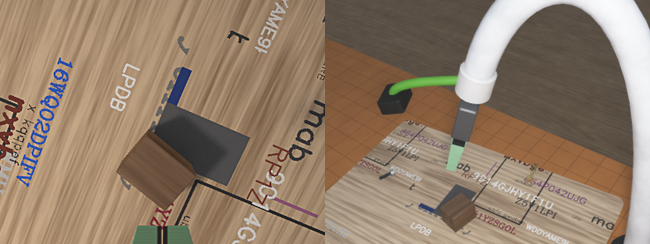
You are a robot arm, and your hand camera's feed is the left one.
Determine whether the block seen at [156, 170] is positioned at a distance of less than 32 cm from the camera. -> yes
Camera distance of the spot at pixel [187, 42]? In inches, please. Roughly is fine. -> From the lens, the spot at pixel [187, 42] is about 11 in away.
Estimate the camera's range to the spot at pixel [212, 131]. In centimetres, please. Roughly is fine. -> From the viewpoint of this photo, the spot at pixel [212, 131] is 28 cm away.
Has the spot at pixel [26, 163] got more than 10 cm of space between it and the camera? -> yes
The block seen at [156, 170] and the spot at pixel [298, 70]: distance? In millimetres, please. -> The direct distance between the block seen at [156, 170] and the spot at pixel [298, 70] works out to 159 mm.
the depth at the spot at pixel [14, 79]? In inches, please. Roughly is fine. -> The estimated depth of the spot at pixel [14, 79] from the camera is 11 in.
